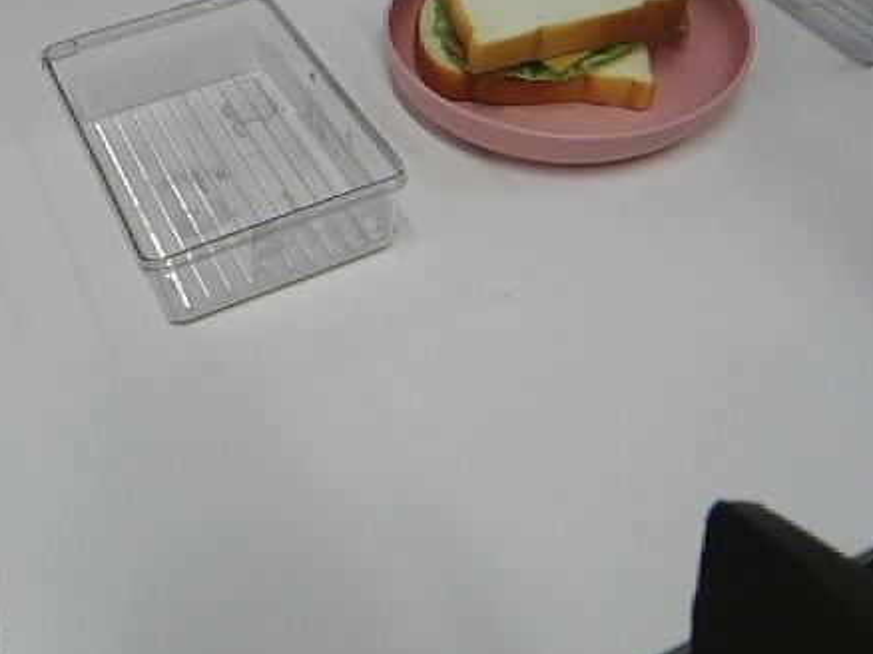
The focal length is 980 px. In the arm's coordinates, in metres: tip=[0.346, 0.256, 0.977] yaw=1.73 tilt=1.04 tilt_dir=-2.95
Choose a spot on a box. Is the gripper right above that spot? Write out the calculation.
Box: pixel (250, 180)
Spot straight below the gripper: below the picture
Gap right in the picture: about -0.056 m
Gap up in the picture: about 0.344 m
Picture right, in the arm's axes = (cos(yaw), sin(yaw)) = (cos(1.73), sin(1.73)) = (-0.159, 0.987)
Picture up, in the arm's axes = (-sin(yaw), cos(yaw)) = (-0.987, -0.159)
Move = gap right * picture right + gap up * picture up = -0.056 * (-0.159, 0.987) + 0.344 * (-0.987, -0.159) = (-0.331, -0.110) m
Goal = tip + move = (0.346, 0.256) + (-0.331, -0.110) = (0.015, 0.146) m
Length of the move = sqrt((-0.331)^2 + (-0.110)^2) = 0.349 m
Lined up (within 0.02 m)? 0.349 >= 0.02, so no
